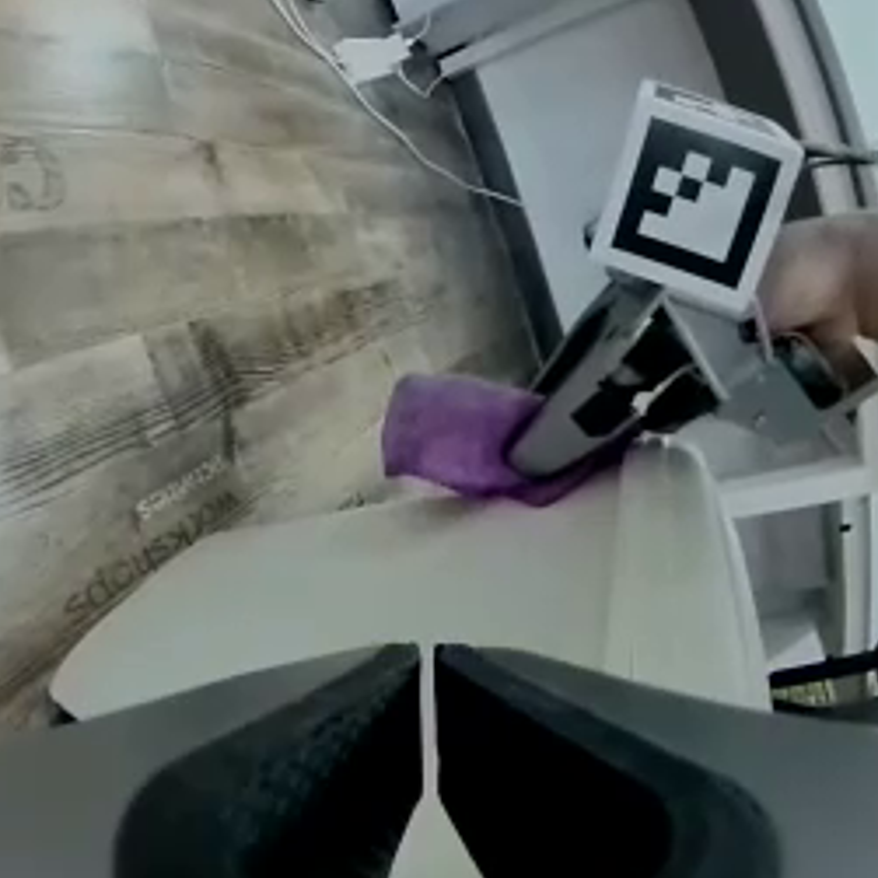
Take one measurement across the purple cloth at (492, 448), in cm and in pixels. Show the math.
Actual span ≈ 6.2 cm
Edges: (482, 499), (505, 386)
Apparent span = √((505 − 482)² + (499 − 386)²) = 115 px
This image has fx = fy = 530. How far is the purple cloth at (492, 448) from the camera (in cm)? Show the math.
Depth = focal length × actual span / apparent span = 530 × 6.2 / 115 = 28.6 cm
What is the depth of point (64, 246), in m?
0.38
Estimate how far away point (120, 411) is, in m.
0.40
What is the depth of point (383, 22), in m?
1.13
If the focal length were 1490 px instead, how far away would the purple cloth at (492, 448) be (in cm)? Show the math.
Depth = focal length × actual span / apparent span = 1490 × 6.2 / 115 = 80.3 cm
